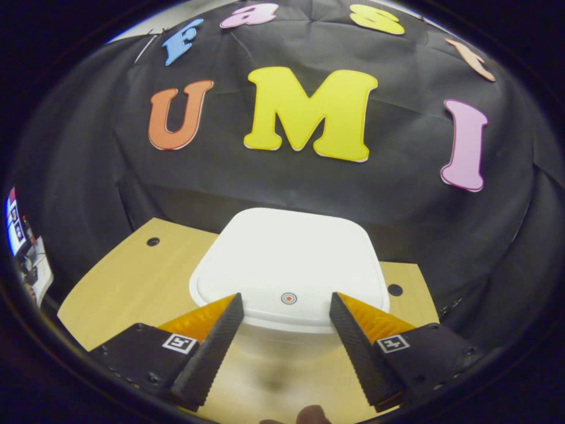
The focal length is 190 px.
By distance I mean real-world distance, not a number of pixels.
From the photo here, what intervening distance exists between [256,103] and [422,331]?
57.8 centimetres

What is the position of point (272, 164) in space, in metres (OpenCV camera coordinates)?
(-0.029, -0.149, 0.503)

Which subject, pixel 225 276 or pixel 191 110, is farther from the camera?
pixel 191 110

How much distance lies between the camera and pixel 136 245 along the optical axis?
543 millimetres

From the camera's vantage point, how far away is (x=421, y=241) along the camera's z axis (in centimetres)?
48.5

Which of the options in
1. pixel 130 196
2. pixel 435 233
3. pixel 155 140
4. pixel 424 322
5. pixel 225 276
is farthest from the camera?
pixel 130 196

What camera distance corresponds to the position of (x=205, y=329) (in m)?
0.086

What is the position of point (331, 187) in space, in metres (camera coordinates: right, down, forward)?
(0.130, -0.074, 0.488)

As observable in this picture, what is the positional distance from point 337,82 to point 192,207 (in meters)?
0.648

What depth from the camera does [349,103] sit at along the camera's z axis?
380 millimetres

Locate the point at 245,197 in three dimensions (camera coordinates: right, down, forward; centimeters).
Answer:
(-11.3, -5.0, 56.3)

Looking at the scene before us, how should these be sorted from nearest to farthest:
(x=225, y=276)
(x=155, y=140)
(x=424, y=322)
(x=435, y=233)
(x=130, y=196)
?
(x=225, y=276), (x=424, y=322), (x=435, y=233), (x=155, y=140), (x=130, y=196)

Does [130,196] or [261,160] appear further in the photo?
[130,196]

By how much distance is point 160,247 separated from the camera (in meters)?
0.556

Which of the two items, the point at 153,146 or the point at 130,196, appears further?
the point at 130,196

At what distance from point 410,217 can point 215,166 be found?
23.85 inches

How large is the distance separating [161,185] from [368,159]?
710 millimetres

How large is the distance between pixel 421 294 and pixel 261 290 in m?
0.572

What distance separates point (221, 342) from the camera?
86mm

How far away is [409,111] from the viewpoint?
1.098ft

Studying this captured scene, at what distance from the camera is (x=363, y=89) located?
35.1cm

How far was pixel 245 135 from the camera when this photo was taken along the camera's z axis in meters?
0.485

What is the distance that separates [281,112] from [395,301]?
678 mm
